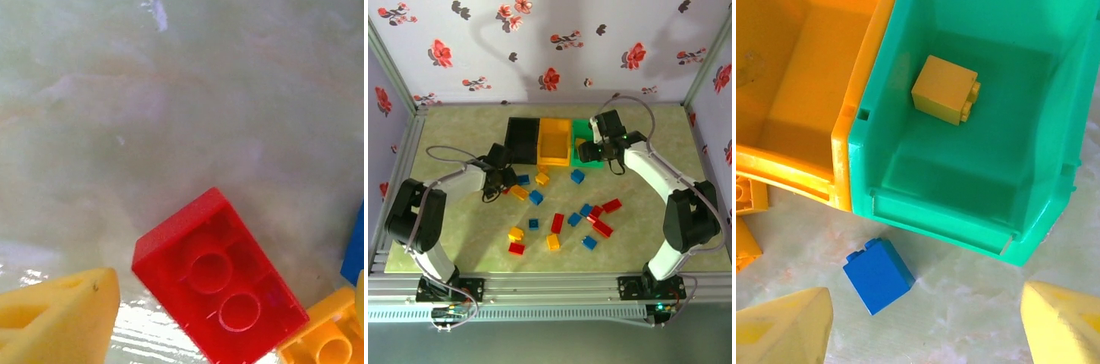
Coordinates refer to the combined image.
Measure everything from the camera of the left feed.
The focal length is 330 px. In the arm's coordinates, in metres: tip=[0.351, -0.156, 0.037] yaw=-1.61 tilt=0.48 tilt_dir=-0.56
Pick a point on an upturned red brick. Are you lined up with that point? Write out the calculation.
Upturned red brick: at (220, 289)
Spot straight below the gripper: (236, 263)
Offset right in the picture ≈ -0.005 m
Offset up in the picture ≈ -0.006 m
Picture right, in the arm's axes = (cos(yaw), sin(yaw)) = (cos(-1.61), sin(-1.61)) = (-0.039, -0.999)
Picture up, in the arm's axes = (-sin(yaw), cos(yaw)) = (0.999, -0.039)
Move = offset right × picture right + offset up × picture up = -0.005 × (-0.039, -0.999) + (-0.006) × (0.999, -0.039) = (-0.006, 0.005) m
Target = tip + move = (0.351, -0.156) + (-0.006, 0.005) = (0.345, -0.151) m
Distance to move = √((-0.006)² + 0.005²) = 0.008 m
Lined up (within 0.02 m)? 0.008 < 0.02, so yes
